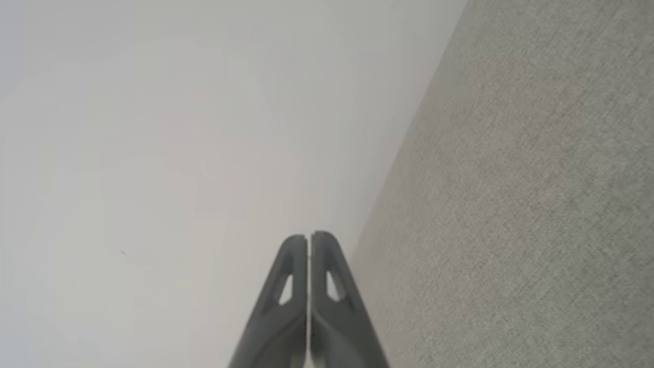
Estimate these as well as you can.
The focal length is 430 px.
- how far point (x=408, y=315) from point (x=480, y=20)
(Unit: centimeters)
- About 22.5 centimeters, straight-line.
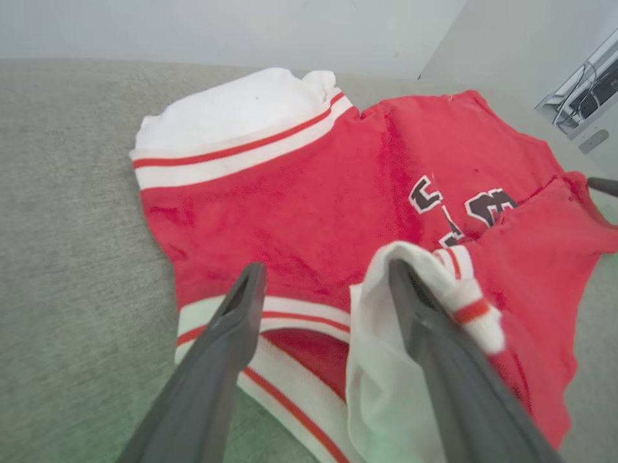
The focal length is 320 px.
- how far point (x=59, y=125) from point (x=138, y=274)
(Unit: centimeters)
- About 12.8 centimeters, straight-line.
